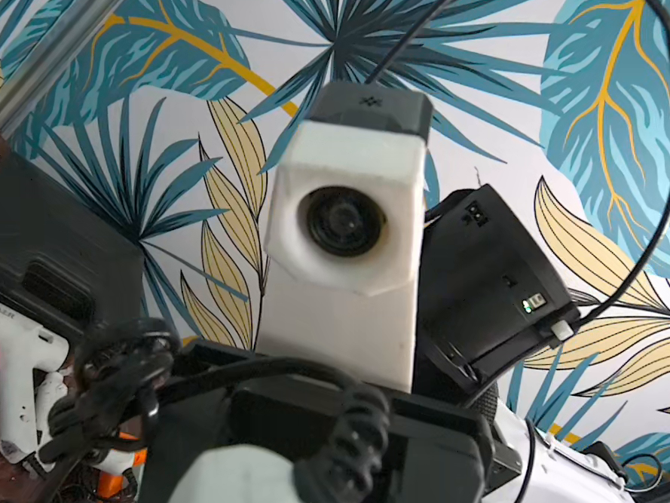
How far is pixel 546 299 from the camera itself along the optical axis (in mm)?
204

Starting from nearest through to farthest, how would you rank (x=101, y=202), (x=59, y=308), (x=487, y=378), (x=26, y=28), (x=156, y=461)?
(x=156, y=461) → (x=487, y=378) → (x=59, y=308) → (x=26, y=28) → (x=101, y=202)

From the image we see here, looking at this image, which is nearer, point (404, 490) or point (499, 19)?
point (404, 490)

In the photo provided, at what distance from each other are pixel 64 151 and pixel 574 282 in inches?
30.14

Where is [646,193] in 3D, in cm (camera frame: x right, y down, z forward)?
(37.6, -6.6, 69.4)

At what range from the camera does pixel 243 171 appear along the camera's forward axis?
733 millimetres

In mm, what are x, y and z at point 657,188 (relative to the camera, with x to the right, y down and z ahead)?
(387, -72, 691)

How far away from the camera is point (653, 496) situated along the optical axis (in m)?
0.826

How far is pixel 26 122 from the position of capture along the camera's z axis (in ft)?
2.441

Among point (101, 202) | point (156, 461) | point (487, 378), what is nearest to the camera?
point (156, 461)

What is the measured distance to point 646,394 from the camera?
0.777 meters

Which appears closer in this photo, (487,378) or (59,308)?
(487,378)

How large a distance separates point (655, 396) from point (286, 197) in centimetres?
82.3

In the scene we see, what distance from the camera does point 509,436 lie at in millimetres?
306

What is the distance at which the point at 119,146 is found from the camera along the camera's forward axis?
2.428ft

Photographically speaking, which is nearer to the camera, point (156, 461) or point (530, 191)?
point (156, 461)

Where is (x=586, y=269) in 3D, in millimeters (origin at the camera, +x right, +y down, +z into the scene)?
(323, 23, 726)

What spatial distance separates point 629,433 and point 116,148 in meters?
0.853

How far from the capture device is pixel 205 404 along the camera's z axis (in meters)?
0.136

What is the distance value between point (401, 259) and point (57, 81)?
786mm

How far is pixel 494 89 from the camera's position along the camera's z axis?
67.6 cm

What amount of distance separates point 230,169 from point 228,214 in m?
0.064

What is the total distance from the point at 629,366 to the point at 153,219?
715mm
